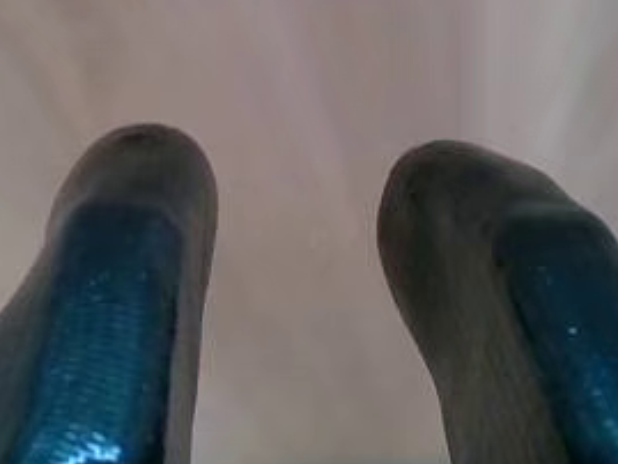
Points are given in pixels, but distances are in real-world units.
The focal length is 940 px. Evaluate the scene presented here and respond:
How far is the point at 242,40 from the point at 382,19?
1.64 inches

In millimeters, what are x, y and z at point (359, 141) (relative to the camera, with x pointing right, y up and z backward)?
(17, 33, -328)

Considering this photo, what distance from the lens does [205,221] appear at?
0.280ft

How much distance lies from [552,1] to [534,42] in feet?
0.064

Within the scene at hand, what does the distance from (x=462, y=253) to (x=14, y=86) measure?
0.780 ft

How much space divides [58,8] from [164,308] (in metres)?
0.208

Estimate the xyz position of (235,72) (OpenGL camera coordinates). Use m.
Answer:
(-0.023, 0.050, -0.285)

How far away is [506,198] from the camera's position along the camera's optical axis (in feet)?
0.257

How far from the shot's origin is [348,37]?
27.3 centimetres

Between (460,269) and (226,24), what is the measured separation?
0.198 m

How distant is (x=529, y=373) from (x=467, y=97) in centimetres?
25.0

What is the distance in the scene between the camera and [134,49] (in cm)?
27.1

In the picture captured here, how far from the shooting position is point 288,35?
0.888 ft

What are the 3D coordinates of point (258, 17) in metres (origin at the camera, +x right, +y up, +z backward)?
(-0.015, 0.062, -0.262)

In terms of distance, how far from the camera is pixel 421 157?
9.7 cm

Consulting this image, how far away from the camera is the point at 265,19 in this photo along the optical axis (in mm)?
262

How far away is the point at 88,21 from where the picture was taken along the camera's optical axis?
0.258m

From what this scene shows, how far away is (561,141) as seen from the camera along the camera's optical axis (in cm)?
33.7
